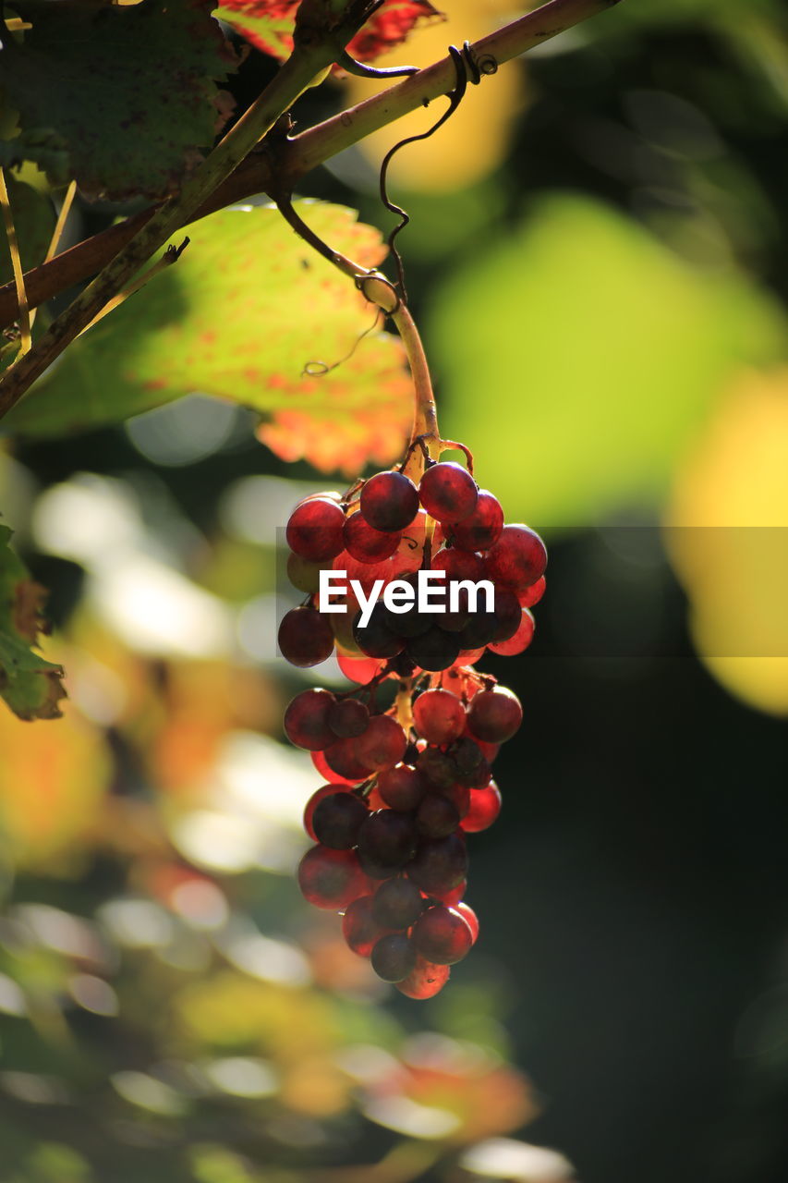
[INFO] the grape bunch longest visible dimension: 4.6 in
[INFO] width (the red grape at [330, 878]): 0.6 in
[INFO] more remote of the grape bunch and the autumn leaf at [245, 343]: the autumn leaf
